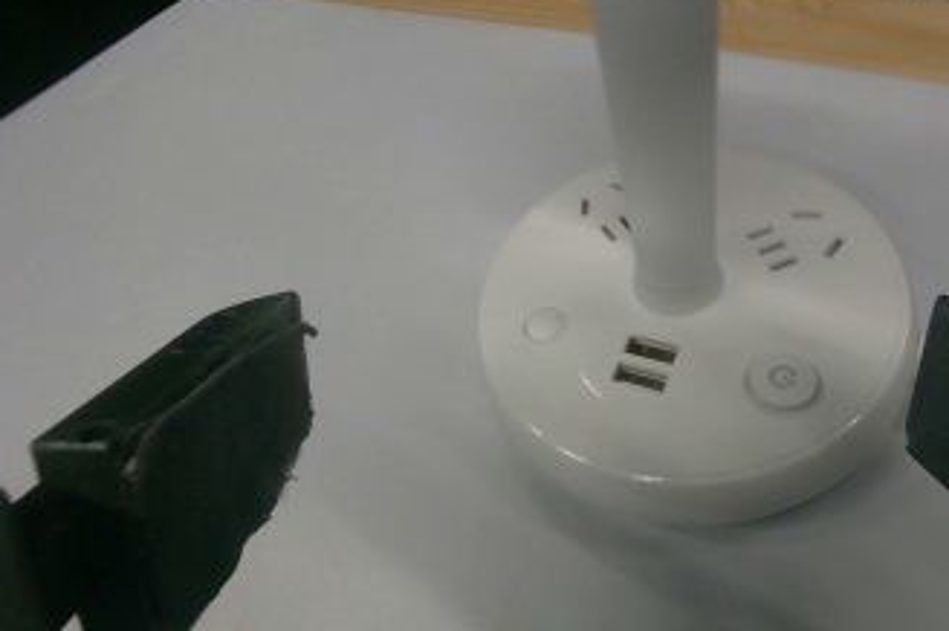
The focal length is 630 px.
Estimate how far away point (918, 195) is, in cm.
21.3
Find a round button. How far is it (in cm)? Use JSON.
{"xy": [785, 377], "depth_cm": 14.7}
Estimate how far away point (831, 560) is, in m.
0.15
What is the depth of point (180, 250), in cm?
27.8
